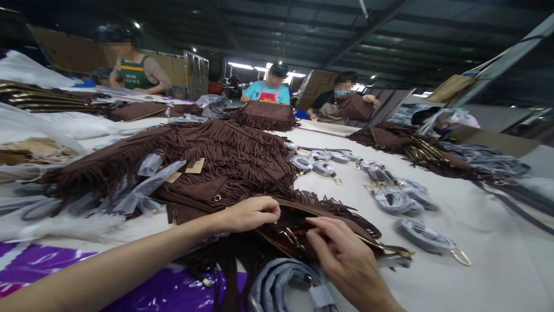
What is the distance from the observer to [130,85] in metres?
1.29

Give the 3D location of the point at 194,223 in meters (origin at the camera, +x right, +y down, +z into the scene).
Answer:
(-0.118, 0.129, 0.194)

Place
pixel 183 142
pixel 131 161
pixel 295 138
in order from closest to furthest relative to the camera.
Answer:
pixel 131 161 → pixel 183 142 → pixel 295 138

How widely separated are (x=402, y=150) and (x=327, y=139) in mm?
485

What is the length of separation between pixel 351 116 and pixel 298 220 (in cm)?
123.8

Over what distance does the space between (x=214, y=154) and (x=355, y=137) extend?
117.4 cm

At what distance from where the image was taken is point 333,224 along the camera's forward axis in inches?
9.85

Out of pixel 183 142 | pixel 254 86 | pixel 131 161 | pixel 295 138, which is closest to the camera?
pixel 131 161

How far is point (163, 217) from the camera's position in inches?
11.20

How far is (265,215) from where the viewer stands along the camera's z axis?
0.25m

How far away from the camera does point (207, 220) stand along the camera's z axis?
0.660 ft

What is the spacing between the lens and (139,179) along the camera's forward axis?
11.79 inches

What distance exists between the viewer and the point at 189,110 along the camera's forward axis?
3.170 ft

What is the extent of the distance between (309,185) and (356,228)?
0.23 meters

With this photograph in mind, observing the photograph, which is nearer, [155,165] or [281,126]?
[155,165]

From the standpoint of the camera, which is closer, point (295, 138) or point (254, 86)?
point (295, 138)

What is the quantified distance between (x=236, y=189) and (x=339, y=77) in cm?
179.0

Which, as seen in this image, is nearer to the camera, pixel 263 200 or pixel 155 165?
pixel 263 200

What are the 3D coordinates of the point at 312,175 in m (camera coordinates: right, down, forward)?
(0.129, 0.101, 0.598)

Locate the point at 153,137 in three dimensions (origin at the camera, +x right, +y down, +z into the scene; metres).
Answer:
(-0.356, -0.070, 0.374)

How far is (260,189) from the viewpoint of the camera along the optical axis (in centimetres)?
41.0

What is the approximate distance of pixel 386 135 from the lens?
1.23 m

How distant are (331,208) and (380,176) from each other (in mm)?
322
